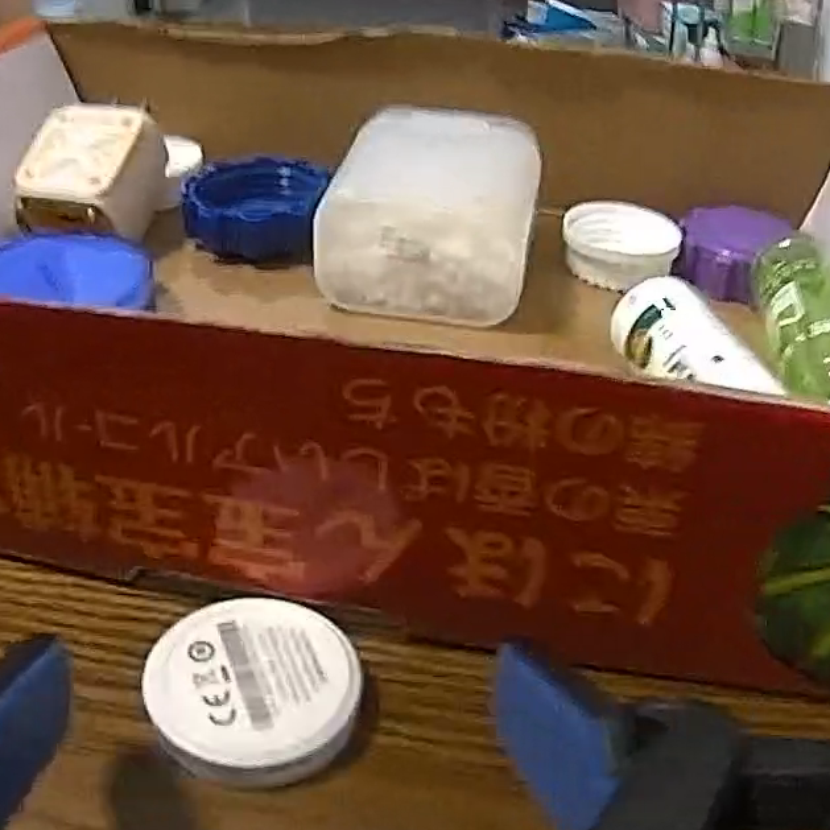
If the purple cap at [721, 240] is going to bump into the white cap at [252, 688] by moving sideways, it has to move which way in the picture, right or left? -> left
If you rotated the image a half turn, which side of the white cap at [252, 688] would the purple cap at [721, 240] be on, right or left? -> left
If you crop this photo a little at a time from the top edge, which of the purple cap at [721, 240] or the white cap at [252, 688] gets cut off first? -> the purple cap
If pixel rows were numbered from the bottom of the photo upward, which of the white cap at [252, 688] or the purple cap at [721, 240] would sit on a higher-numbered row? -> the purple cap
